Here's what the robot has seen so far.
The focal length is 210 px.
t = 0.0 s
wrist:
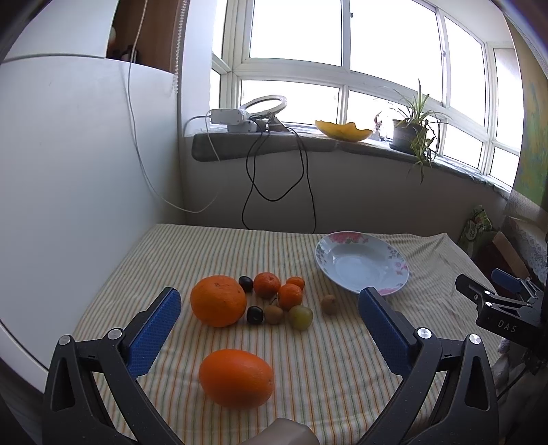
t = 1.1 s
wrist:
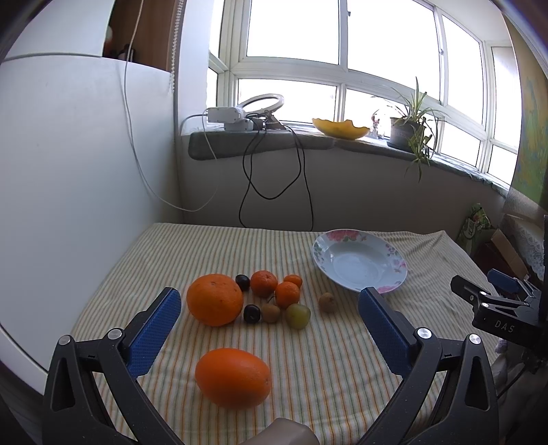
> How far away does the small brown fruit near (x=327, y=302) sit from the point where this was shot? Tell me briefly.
Looks like 27.1 cm.
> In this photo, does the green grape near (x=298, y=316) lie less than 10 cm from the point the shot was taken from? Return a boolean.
False
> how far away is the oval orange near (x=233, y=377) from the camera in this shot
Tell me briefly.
14.0 cm or so.
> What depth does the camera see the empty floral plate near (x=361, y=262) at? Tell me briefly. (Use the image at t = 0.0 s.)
It's roughly 37.3 cm from the lens.
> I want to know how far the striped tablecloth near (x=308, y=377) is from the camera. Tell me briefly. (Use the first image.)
About 19.2 cm.
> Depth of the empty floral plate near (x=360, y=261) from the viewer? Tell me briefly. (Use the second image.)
About 37.0 cm.
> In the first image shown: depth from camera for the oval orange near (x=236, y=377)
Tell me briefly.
14.2 cm or so.
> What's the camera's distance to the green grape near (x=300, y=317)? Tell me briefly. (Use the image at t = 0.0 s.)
24.7 cm from the camera.
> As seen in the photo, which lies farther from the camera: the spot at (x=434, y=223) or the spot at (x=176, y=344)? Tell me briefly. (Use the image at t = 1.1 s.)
the spot at (x=434, y=223)
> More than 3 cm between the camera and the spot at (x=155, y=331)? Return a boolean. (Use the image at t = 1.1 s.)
True
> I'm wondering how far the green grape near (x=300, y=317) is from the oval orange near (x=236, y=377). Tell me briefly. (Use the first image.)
I'd say 12.5 cm.
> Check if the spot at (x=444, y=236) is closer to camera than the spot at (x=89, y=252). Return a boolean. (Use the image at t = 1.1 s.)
False
